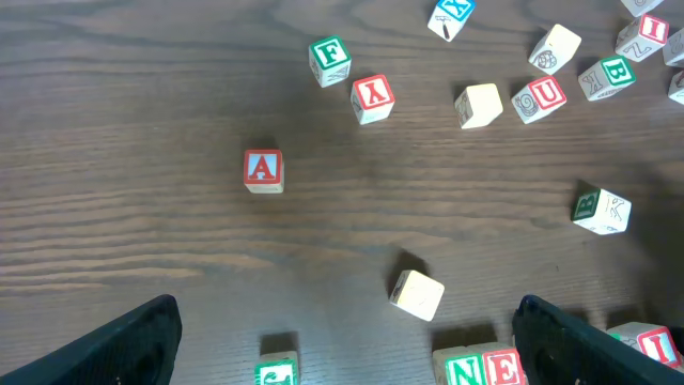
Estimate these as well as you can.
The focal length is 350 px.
Find the distance between the spot at 191,197 and the cube at 262,170. Round it. Tell me briefly. Answer: Just about 0.07 metres.
Could you tell me how far apart the spot at 383,267 and the spot at 231,200 really are? Round it. Tell me briefly. Answer: Close to 0.15 metres.
Give the depth of the spot at 231,200 relative to the camera. Round it. Tell me briefly. Answer: About 0.31 metres.
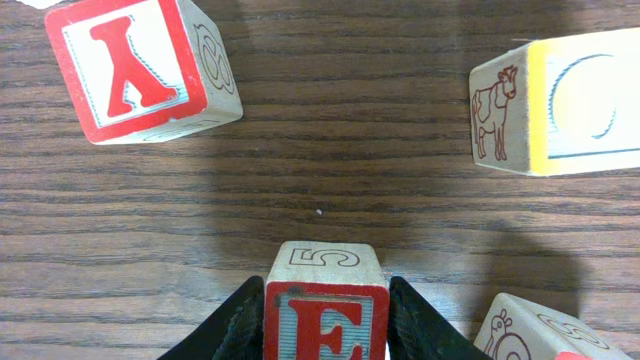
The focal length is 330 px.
Find the distance between the yellow-faced block at 560,100 and the spot at 427,172. Round it. Tell me briefly. Answer: Just about 0.04 metres.
Could you tell me how far apart the spot at 34,293 and the spot at 549,123 really are? Round it. Tell me briefly. Answer: Close to 0.16 metres.
Give the depth of the yellow-faced block at 560,100 relative to the camera. Round it. Tell me briefly. Answer: About 0.07 metres.
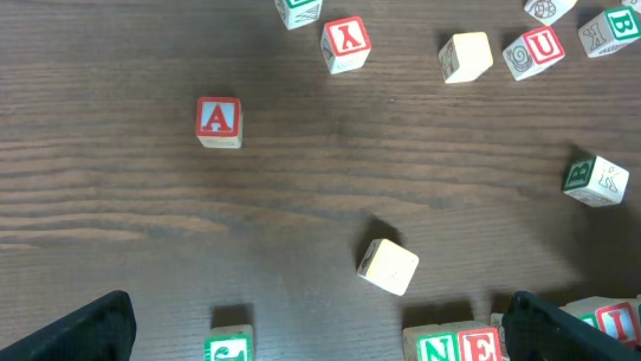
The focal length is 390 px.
Find the distance between the spot at 580,230 and the cube at 218,121. Round it. Tell me briefly. Answer: Just about 0.31 metres.
Could you tell me how far apart the spot at 228,353 and the spot at 635,182 really are? Round it. Tell me briefly. Answer: Close to 0.37 metres.
Give the depth of the cube at 218,121 relative to the camera. Round it. Tell me briefly. Answer: About 0.27 metres.
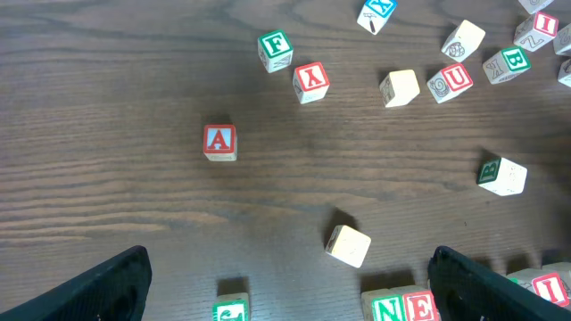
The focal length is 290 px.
Find the distance between the spot at 75,267 and the cube at 220,141. Round it. Tell me briefly. Answer: Just about 0.18 metres.
Could you tell me how far apart the spot at 460,285 and the spot at 405,75 really are? Round it. Tell me briefly. Answer: Close to 0.29 metres.
Give the depth of the cube at 220,141 relative to the camera. Round it. Tell me briefly. Answer: About 0.29 metres.
